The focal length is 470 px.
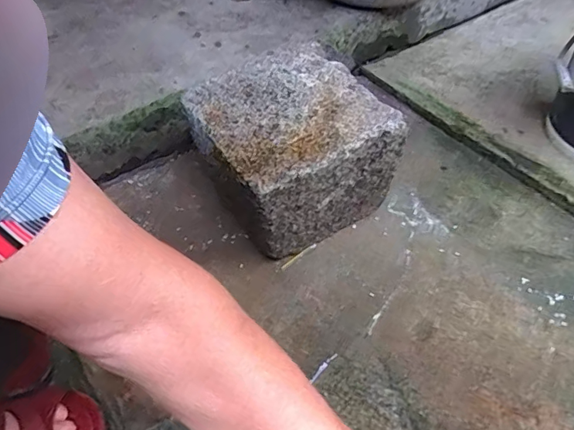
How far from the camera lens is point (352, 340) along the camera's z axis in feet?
2.55

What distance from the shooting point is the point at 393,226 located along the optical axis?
931mm

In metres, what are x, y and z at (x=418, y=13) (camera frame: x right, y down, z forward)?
(0.337, -0.519, 1.184)

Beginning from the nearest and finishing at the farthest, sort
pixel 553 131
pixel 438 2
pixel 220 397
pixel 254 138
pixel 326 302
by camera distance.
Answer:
pixel 220 397 → pixel 254 138 → pixel 326 302 → pixel 553 131 → pixel 438 2

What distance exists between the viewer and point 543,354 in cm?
75.1

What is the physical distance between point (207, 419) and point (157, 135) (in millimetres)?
761

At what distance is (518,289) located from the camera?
2.699 feet

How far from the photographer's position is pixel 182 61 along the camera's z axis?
992 mm

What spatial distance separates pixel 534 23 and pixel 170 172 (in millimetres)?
1068

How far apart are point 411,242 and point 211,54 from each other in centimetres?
58.2

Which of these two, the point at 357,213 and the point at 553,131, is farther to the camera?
the point at 553,131

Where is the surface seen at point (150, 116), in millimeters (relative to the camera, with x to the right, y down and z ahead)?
(-279, -203, 941)

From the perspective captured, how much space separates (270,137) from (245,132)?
4.1cm

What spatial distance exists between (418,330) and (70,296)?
64.9 cm

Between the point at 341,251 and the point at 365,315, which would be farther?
the point at 341,251

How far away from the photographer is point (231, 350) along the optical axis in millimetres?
315

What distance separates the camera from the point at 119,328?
0.29 m

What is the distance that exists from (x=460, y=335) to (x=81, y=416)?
0.57 meters

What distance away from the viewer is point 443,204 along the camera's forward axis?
942mm

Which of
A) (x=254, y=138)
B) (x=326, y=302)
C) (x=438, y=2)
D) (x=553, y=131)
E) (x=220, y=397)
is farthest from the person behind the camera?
(x=438, y=2)

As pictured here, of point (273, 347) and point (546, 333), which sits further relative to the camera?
point (546, 333)

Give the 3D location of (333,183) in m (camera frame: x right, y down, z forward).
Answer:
(0.075, -0.052, 0.758)

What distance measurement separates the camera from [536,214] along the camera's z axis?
2.979 ft
